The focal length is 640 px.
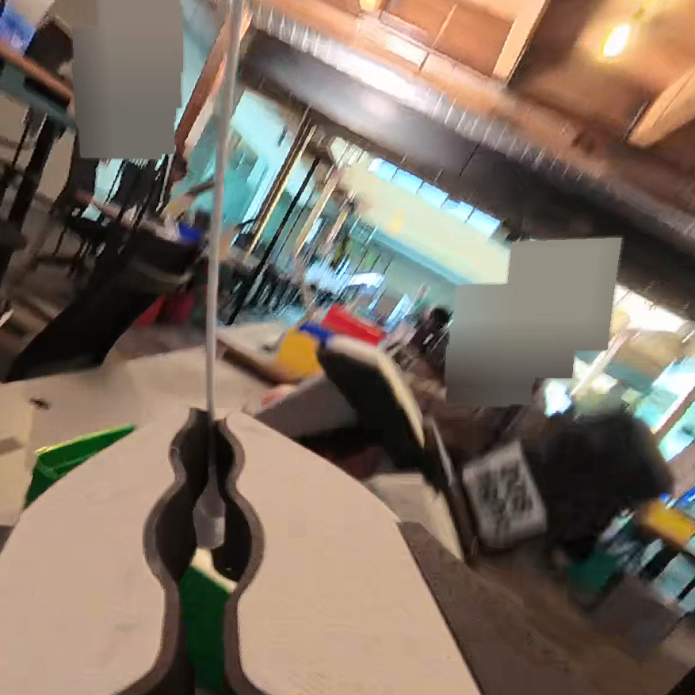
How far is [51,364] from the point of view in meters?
1.28

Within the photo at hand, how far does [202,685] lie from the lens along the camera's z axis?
51.5cm

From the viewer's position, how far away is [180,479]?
100 mm

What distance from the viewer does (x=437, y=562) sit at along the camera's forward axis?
89 mm

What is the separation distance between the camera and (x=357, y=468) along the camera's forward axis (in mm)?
279

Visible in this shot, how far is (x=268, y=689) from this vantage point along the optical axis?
0.211 ft

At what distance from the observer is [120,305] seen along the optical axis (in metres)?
1.35
